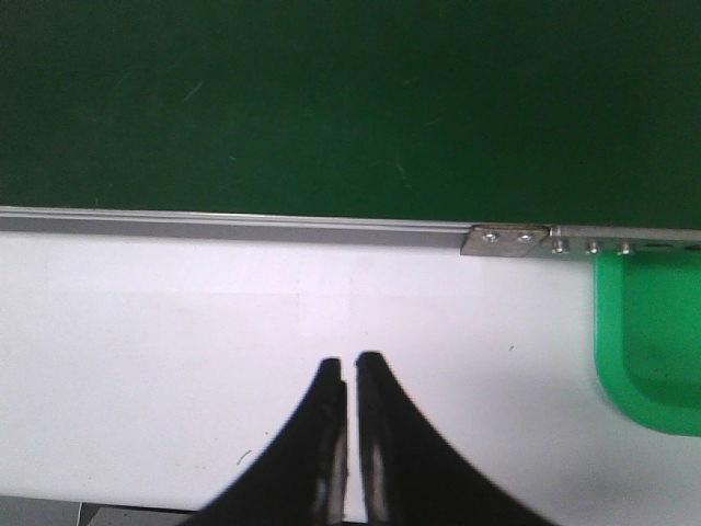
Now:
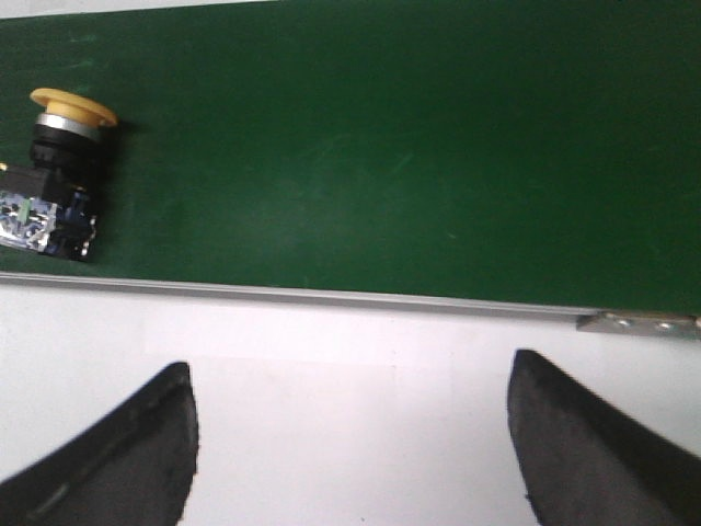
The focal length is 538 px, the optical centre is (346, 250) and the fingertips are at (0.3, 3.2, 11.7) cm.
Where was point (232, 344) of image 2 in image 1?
[138, 279]
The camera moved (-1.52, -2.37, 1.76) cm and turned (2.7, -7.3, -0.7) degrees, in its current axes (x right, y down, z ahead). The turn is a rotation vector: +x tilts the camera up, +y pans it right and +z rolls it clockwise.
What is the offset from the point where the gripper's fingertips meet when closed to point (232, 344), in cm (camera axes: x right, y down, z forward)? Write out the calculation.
Match in image 1: (138, 279)
Lens distortion: small
With the camera's turn undone = (138, 279) rotated by (-2.7, 7.3, 0.7) degrees = (212, 301)
Parallax in y = 301 - 344 = -43 px
Pixels from centre = 301 - 250 = 51 px
Depth = (focal length * move down - pixels from centre * move ahead) / parallax = (538 * (-2.37) - 51 * 1.76) / (-43) = (-1275.06 - 89.76) / (-43) = -1364.82 / (-43) = 31.7 cm
Right of the camera = (x - centre x) * depth / focal length = (232 - 346) * 31.7 / 538 = -6.7 cm
Down from the camera = (y - centre y) * depth / focal length = (344 - 250) * 31.7 / 538 = 5.5 cm
From the fingertips = (right, down, depth) - fingertips = (-6.7, 5.5, 31.7) - (0.3, 3.2, 11.7) = (-7.0, 2.3, 20.0) cm
Between the fingers? no
